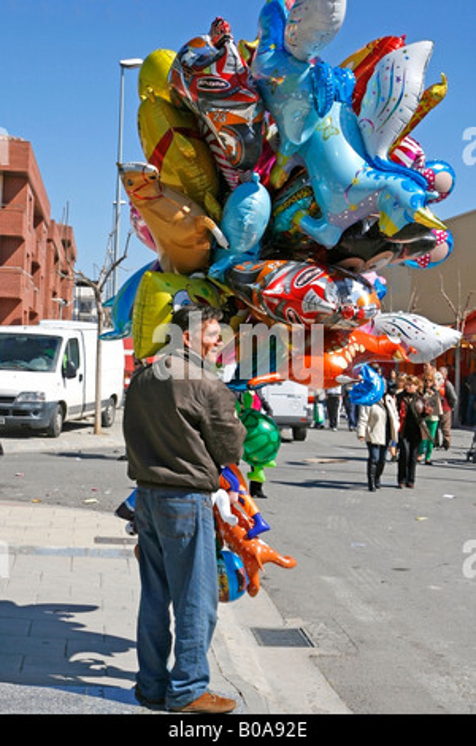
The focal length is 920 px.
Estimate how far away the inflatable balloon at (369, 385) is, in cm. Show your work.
Edge pixels: (367, 363), (367, 406)
Actual size ≈ 27.5 cm
Apparent size = 406 − 363 = 43 px
Distance = focal length × actual size / apparent size = 920 × 27.5 / 43 = 588.4 cm
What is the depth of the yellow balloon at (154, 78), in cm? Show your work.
Edge pixels: (160, 49), (155, 96)
Actual size ≈ 27.5 cm
Apparent size = √((160 − 155)² + (96 − 49)²) = 47 px
Distance = focal length × actual size / apparent size = 920 × 27.5 / 47 = 538.3 cm
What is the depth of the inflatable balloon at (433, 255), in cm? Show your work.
Edge pixels: (412, 268), (449, 231)
Actual size ≈ 32.5 cm
Apparent size = √((449 − 412)² + (268 − 231)²) = 52 px
Distance = focal length × actual size / apparent size = 920 × 32.5 / 52 = 575.0 cm
